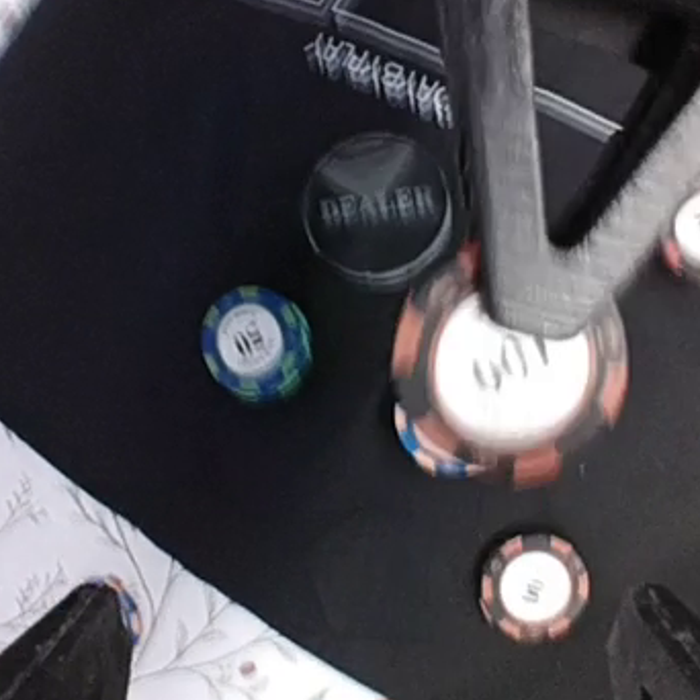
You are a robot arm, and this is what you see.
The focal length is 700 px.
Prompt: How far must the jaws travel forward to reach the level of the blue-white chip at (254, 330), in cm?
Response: The blue-white chip at (254, 330): 16.8 centimeters.

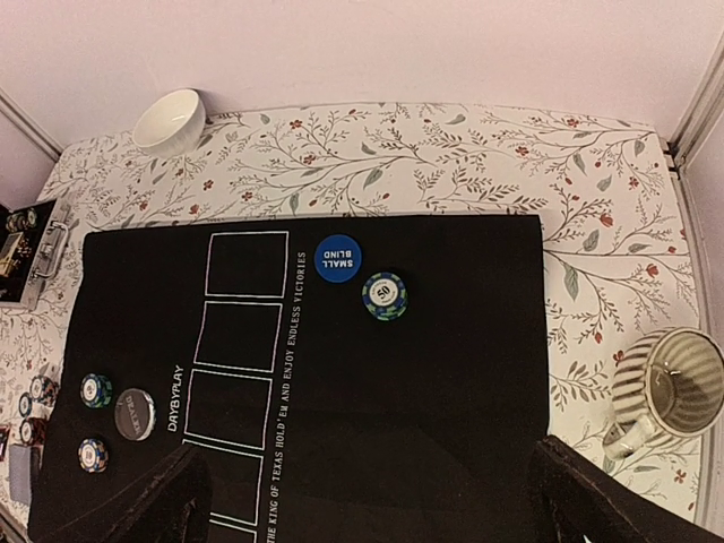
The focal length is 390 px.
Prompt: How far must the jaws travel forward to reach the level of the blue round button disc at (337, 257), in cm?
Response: The blue round button disc at (337, 257): 29.2 centimeters.

